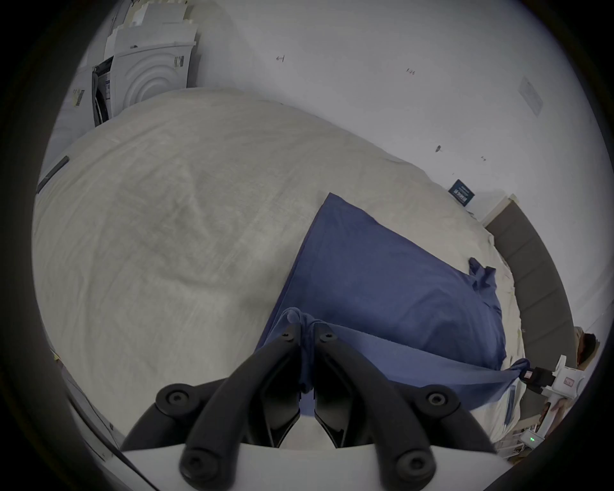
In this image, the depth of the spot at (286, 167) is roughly 35 centimeters.
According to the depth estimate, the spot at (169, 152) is 28 centimeters from the camera.
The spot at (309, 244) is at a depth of 26 centimeters.
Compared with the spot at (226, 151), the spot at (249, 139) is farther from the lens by 6 centimeters.
